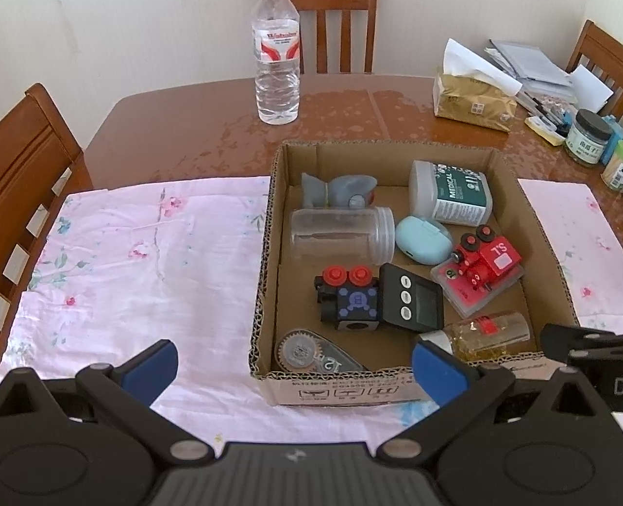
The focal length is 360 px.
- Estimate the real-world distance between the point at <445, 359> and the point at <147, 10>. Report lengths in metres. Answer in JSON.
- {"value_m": 1.360}
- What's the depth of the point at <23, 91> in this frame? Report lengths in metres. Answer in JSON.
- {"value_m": 1.076}
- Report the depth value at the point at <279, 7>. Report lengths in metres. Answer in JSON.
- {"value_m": 0.377}
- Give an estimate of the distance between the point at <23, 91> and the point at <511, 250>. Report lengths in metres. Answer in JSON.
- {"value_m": 1.769}
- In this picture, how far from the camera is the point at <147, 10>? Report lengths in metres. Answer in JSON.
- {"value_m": 0.952}
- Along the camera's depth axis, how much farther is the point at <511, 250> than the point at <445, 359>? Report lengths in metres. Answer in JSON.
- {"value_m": 0.179}
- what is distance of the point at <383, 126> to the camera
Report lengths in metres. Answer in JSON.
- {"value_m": 0.505}
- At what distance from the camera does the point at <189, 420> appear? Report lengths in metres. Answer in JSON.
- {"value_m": 0.256}
